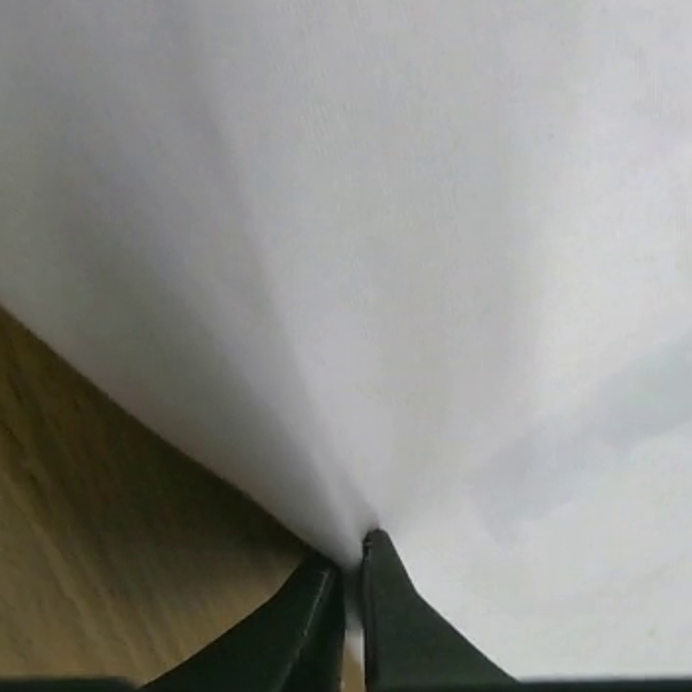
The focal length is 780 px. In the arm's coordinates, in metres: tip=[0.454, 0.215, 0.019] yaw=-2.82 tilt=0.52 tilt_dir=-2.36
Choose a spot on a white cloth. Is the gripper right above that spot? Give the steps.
White cloth: at (430, 247)
Going straight down, the gripper lands at: (350, 546)
Error right in the image ≈ 0.015 m
Error up in the image ≈ 0.058 m
Image right, in the arm's axes = (cos(yaw), sin(yaw)) = (cos(-2.82), sin(-2.82)) = (-0.949, -0.316)
Image up, in the arm's axes = (-sin(yaw), cos(yaw)) = (0.316, -0.949)
Move = error right × image right + error up × image up = 0.015 × (-0.949, -0.316) + 0.058 × (0.316, -0.949) = (0.004, -0.060) m
New position = tip + move = (0.454, 0.215) + (0.004, -0.060) = (0.458, 0.155) m
Distance to move = √(0.004² + (-0.060)²) = 0.060 m
Lined up (within 0.02 m)? 0.060 ≥ 0.02, so no
